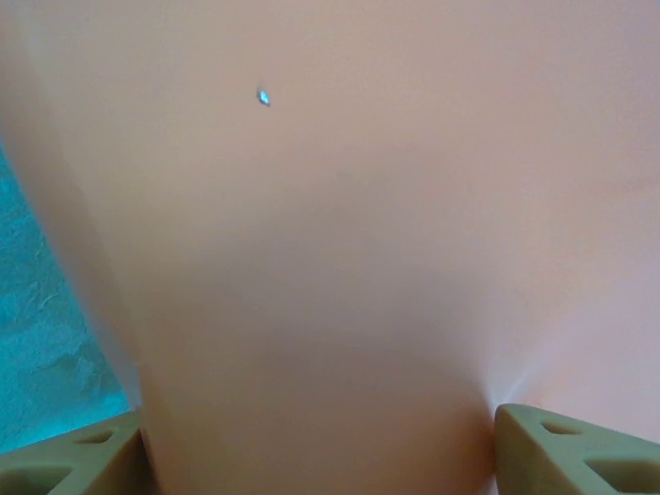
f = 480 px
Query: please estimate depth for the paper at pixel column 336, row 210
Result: around 98 millimeters
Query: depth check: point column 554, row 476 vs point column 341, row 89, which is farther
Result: point column 341, row 89
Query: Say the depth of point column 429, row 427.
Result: around 93 millimeters
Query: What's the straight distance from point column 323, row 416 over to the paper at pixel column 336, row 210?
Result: around 40 millimeters
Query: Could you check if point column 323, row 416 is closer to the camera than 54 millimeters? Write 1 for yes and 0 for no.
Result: 0
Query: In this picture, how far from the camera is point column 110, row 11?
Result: around 90 millimeters
